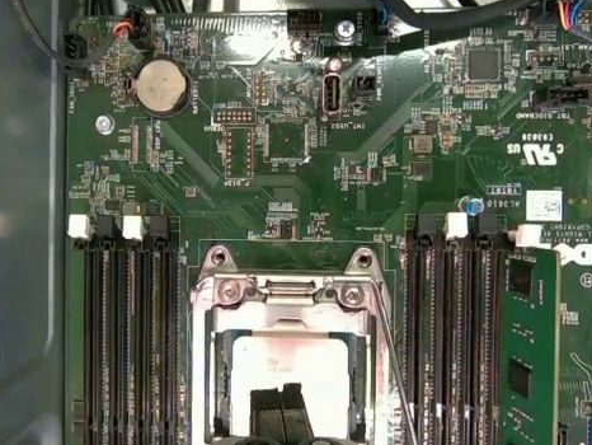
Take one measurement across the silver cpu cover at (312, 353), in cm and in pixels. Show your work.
Physical size ~ 7.4 cm
Opposite edges: (192, 353), (386, 353)
Size in the image = 386 - 192 = 194 px
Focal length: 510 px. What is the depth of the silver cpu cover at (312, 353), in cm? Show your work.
Distance = focal length * physical size / size in the image = 510 * 7.4 / 194 = 19.5 cm
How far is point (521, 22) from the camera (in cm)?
18.8
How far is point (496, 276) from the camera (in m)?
0.18
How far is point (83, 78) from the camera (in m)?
0.20
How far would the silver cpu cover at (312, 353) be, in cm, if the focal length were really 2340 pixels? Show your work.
Distance = focal length * physical size / size in the image = 2340 * 7.4 / 194 = 89.3 cm
